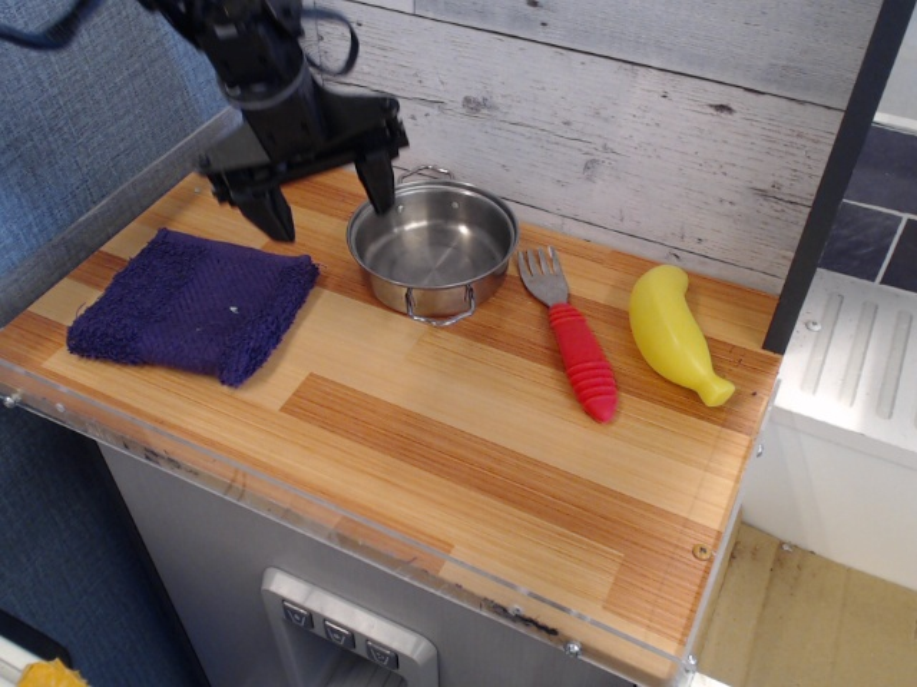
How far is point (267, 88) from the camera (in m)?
0.371
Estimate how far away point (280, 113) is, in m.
0.389
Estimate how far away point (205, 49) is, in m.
0.353
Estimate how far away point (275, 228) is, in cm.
45.5
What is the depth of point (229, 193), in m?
0.437
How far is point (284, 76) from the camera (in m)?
0.369
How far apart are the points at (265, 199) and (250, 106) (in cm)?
6.9
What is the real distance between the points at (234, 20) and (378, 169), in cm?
10.9
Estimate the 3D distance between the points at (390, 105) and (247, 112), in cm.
6.9
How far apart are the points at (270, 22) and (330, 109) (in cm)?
7.0
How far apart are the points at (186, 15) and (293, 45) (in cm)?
4.6
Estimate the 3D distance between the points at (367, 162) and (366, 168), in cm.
0.4
